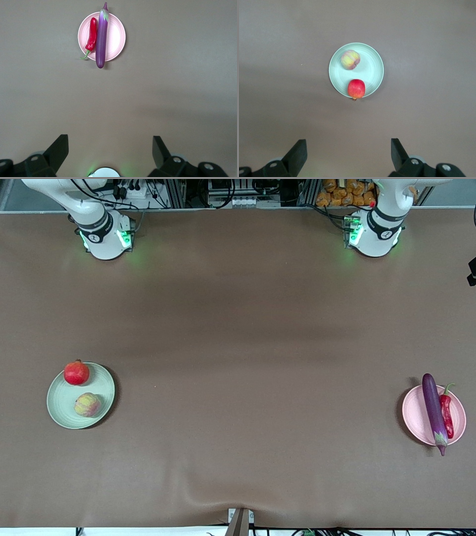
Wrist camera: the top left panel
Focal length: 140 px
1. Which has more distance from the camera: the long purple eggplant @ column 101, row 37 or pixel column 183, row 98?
Pixel column 183, row 98.
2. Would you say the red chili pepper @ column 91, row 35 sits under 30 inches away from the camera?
Yes.
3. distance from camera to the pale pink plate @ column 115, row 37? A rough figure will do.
Around 24 inches.
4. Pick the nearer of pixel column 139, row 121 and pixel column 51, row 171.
Pixel column 51, row 171.
